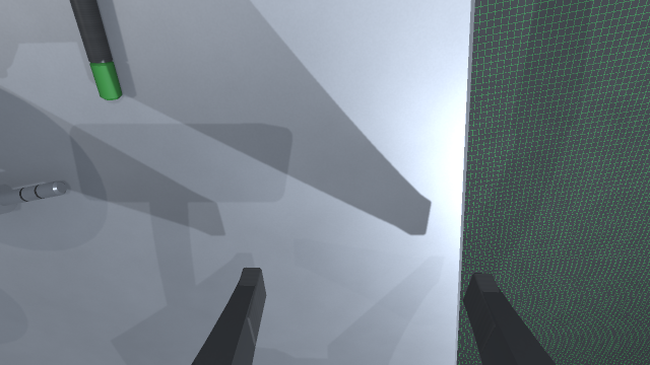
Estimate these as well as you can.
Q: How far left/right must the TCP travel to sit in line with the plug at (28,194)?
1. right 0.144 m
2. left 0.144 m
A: 2
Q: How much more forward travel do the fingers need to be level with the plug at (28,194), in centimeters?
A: 1.4 cm
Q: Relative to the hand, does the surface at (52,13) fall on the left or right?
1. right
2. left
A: 2
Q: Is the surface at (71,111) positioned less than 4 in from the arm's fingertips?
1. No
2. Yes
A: 1
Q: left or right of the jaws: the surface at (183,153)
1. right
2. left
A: 2
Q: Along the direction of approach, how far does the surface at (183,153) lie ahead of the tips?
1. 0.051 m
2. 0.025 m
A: 2
